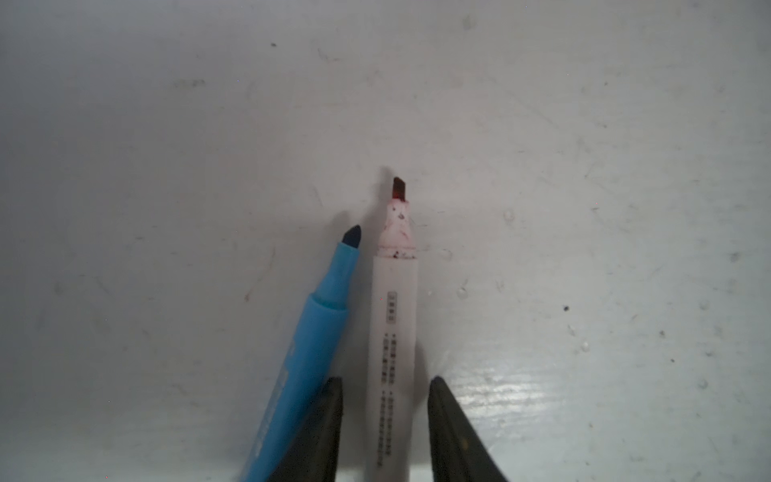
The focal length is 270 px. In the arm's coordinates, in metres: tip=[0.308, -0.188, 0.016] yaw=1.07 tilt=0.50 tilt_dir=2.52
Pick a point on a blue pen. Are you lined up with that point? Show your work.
Blue pen: pixel (325, 312)
Spot straight below the gripper: (384, 388)
Gap right in the image: about -0.019 m
Gap up in the image: about 0.027 m
Image right, in the arm's axes = (cos(yaw), sin(yaw)) = (cos(1.07), sin(1.07)) = (0.480, 0.877)
Image up, in the arm's axes = (-sin(yaw), cos(yaw)) = (-0.877, 0.480)
Move = gap right * image right + gap up * image up = -0.019 * (0.480, 0.877) + 0.027 * (-0.877, 0.480) = (-0.033, -0.004) m
Goal = tip + move = (0.308, -0.188) + (-0.033, -0.004) = (0.275, -0.192) m
Distance to move = sqrt((-0.033)^2 + (-0.004)^2) = 0.033 m
Lined up (within 0.02 m)? 0.033 >= 0.02, so no
